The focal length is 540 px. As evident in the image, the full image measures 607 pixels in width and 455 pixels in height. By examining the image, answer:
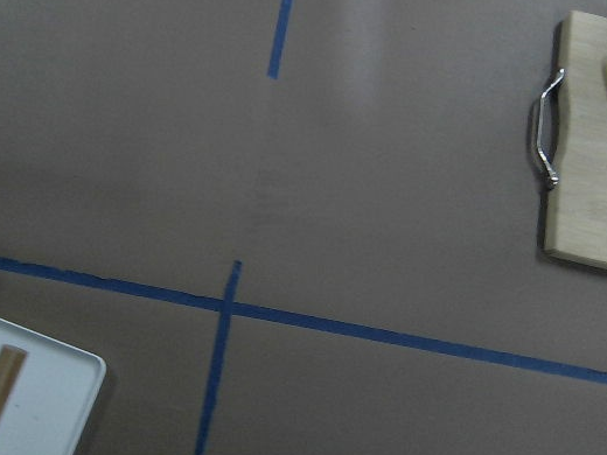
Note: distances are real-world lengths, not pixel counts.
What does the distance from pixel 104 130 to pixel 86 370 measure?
0.197 m

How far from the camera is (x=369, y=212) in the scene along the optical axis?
46.0 cm

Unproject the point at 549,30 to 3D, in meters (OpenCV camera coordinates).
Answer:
(0.233, -0.187, 0.516)

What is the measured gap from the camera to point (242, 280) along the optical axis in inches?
17.23

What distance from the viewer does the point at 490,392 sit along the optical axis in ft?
1.424

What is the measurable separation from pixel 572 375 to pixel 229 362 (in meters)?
0.273

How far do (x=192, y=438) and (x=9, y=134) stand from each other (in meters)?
0.290

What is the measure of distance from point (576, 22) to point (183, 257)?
1.360 ft

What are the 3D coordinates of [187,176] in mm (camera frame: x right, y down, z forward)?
(-98, -43, 454)

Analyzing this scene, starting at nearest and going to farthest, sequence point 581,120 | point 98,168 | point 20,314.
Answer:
point 20,314, point 98,168, point 581,120

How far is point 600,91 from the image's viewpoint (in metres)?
0.487

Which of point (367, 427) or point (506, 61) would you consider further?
point (506, 61)

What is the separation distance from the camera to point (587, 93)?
486mm

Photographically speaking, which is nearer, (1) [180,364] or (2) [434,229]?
(1) [180,364]

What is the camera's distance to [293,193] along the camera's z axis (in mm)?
458

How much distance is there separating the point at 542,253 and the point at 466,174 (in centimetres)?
9.1

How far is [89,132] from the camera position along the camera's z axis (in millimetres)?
455

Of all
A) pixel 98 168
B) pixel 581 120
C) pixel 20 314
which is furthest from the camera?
pixel 581 120

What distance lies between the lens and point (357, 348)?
17.06 inches

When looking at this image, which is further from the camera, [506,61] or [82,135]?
[506,61]

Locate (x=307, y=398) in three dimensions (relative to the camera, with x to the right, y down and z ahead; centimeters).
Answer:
(0.3, 13.1, 42.1)

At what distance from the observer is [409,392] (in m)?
0.429

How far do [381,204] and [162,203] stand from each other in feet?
0.600
